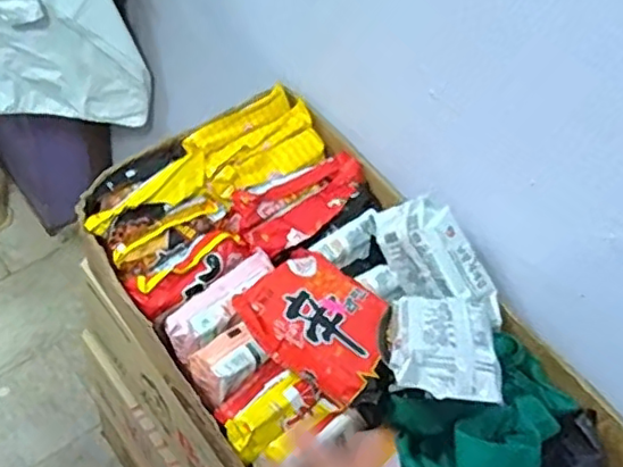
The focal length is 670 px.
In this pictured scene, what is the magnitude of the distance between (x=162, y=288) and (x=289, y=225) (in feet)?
0.486

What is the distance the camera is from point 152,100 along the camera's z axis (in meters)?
1.015

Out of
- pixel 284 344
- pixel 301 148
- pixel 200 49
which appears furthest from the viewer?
pixel 200 49

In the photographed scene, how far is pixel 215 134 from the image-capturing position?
71.4 cm

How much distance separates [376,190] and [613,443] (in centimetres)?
31.2

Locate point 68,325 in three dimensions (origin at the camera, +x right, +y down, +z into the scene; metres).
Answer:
(-0.495, 0.187, 1.292)

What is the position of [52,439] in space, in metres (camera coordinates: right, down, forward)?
(-0.490, 0.393, 1.180)

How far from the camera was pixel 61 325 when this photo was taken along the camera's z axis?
129.2 cm

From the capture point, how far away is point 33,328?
128.2 centimetres

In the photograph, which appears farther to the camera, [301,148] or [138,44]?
[138,44]

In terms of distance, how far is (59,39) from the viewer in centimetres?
91.0

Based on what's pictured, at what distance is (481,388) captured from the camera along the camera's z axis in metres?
0.523

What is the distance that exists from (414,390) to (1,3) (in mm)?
735

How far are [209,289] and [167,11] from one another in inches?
18.25

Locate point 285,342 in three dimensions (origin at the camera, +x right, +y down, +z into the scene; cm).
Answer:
(-2.3, 9.4, 57.3)

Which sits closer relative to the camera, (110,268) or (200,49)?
(110,268)

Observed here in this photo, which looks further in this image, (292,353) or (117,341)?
(117,341)

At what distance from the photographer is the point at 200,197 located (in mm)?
690

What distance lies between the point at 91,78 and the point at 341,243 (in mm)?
500

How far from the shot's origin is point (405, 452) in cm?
55.2

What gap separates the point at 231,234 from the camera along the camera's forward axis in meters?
0.672

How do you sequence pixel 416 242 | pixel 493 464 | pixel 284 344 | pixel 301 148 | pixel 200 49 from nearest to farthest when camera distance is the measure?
1. pixel 493 464
2. pixel 284 344
3. pixel 416 242
4. pixel 301 148
5. pixel 200 49

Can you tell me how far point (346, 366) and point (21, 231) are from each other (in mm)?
1076
